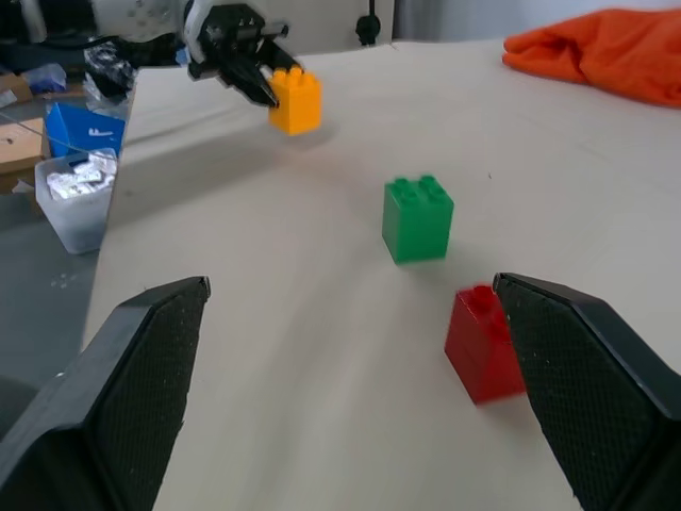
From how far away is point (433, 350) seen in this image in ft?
0.639

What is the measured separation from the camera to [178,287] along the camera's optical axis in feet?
0.282

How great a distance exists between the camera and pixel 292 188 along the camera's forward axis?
12.47 inches

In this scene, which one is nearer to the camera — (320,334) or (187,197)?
(320,334)

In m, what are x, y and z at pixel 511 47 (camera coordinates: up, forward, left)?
(0.300, 0.605, -0.256)

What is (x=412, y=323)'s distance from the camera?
0.685ft

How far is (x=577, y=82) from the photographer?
0.531 meters

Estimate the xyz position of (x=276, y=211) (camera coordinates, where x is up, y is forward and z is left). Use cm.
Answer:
(3.0, 29.4, 4.1)

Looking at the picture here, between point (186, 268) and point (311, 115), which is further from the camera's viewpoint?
point (311, 115)

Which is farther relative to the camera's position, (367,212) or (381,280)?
(367,212)

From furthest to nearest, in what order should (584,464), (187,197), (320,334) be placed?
(187,197), (320,334), (584,464)

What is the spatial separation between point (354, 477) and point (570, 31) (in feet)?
1.978

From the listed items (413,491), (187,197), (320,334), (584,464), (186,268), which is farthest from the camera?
(187,197)

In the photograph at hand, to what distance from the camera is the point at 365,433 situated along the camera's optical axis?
0.163m

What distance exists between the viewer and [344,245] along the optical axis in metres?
0.261

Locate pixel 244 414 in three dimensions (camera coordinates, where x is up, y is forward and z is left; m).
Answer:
(-0.066, 0.172, 0.037)

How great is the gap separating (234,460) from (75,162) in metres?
1.654

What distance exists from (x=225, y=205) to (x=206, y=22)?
16.1cm

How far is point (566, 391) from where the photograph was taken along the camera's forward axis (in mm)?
74

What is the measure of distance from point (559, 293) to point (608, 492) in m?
0.034

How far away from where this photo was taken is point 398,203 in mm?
230

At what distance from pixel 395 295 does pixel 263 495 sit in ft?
0.382

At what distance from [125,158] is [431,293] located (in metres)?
0.294
